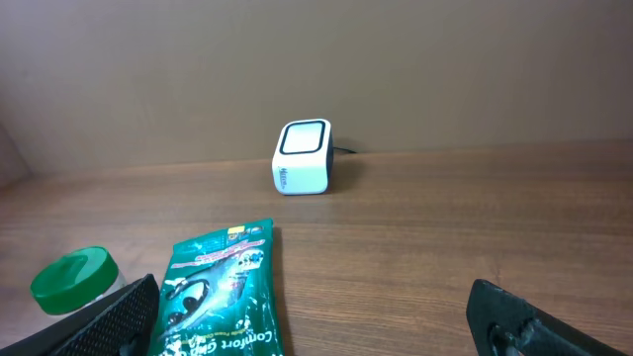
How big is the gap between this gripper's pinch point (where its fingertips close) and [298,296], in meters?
0.252

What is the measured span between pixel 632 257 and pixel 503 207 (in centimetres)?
12.4

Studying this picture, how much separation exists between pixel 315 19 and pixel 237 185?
0.319 meters

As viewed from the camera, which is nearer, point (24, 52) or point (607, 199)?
point (607, 199)

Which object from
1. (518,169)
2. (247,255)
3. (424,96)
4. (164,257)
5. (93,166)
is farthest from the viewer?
(93,166)

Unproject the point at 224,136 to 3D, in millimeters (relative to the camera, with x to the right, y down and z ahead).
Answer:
(-192, -86, 689)

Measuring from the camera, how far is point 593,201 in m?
0.385

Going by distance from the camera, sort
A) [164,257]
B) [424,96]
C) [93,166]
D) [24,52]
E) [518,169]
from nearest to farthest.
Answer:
[164,257] → [518,169] → [424,96] → [24,52] → [93,166]

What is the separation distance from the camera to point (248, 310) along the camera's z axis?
301 millimetres

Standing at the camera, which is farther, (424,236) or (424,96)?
(424,96)

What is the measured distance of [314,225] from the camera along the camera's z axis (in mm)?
438

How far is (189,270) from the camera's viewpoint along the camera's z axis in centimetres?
37.3

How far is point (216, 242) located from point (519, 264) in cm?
34.2

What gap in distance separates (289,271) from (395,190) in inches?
8.31

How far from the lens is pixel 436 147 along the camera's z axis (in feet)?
1.940

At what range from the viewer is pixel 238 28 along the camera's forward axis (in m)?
0.569

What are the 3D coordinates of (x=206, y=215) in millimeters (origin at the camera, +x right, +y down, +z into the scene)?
(-172, 61, 515)

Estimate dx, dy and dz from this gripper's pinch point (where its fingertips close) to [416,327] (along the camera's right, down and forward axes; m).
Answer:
(0.090, 0.096, 0.181)

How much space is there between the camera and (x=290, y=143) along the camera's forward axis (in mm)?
531

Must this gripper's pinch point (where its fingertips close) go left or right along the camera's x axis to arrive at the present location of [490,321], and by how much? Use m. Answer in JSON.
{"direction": "right", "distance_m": 0.046}

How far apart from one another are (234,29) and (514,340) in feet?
2.008

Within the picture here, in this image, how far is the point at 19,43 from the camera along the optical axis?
0.693m

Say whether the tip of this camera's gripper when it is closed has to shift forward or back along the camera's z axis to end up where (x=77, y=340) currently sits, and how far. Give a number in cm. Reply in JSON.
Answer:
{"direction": "back", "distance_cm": 3.1}

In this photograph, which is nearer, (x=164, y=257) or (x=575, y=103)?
(x=164, y=257)

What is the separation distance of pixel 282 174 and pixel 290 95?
182 millimetres

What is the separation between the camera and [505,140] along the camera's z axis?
0.555 meters

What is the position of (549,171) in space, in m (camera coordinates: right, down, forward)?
(0.340, -0.008, 0.458)
